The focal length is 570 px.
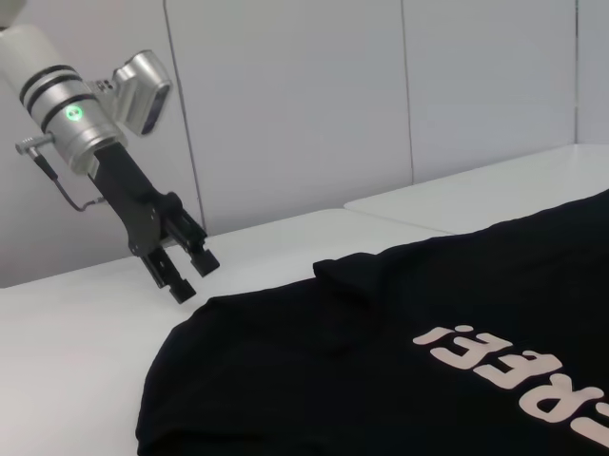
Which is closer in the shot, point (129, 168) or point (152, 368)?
point (152, 368)

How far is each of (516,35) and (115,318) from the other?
0.888 metres

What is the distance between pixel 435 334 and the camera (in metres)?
0.445

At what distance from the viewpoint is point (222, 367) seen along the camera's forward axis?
0.427m

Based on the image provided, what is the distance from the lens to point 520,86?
3.635ft

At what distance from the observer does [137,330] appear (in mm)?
527

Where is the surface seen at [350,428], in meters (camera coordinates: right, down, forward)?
(0.024, 0.117, 0.339)

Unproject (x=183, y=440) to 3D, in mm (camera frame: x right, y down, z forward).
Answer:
(-77, 127, 350)

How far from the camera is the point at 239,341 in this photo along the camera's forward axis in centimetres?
46.6

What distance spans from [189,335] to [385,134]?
635 millimetres

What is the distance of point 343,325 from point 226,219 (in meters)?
0.467

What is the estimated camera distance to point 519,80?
1.103 m

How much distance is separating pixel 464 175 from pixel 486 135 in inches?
4.34

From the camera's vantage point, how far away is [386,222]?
2.609 ft

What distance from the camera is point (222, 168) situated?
34.84 inches

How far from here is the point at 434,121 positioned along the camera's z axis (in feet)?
3.445

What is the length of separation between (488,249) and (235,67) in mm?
469

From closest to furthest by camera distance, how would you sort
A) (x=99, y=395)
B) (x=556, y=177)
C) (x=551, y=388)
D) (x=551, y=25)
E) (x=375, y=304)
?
(x=551, y=388), (x=99, y=395), (x=375, y=304), (x=556, y=177), (x=551, y=25)

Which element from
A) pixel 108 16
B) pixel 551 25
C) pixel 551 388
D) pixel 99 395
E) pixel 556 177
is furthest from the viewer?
pixel 551 25

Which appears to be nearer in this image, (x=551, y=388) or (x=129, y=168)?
(x=551, y=388)

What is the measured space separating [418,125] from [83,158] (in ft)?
2.181

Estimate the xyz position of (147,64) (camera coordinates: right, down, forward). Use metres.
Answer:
(-0.152, -0.155, 0.543)

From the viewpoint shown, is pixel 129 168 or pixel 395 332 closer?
pixel 395 332
